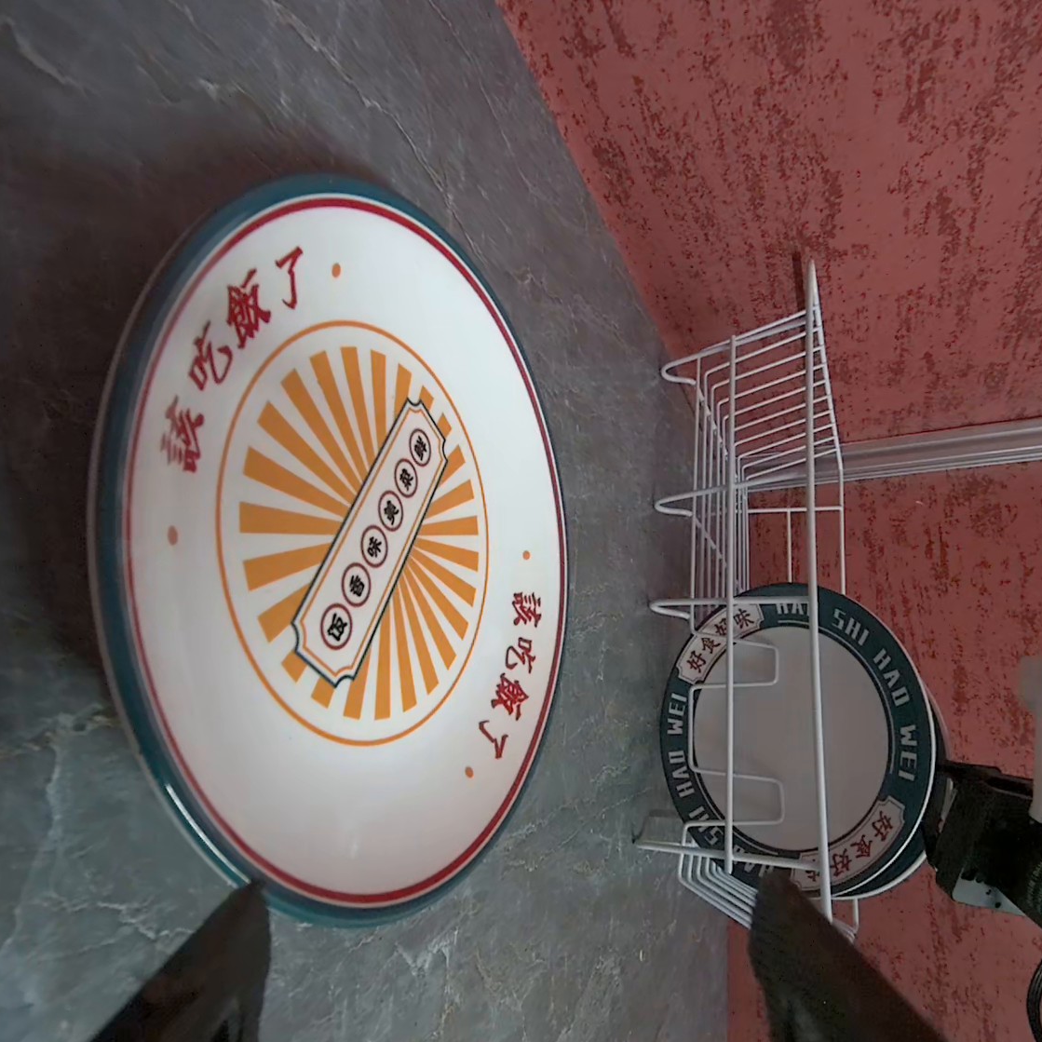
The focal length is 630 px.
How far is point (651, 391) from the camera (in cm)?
49.8
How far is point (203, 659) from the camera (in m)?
0.15
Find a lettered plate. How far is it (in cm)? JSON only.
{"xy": [329, 545], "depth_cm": 18.7}
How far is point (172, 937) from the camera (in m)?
0.14
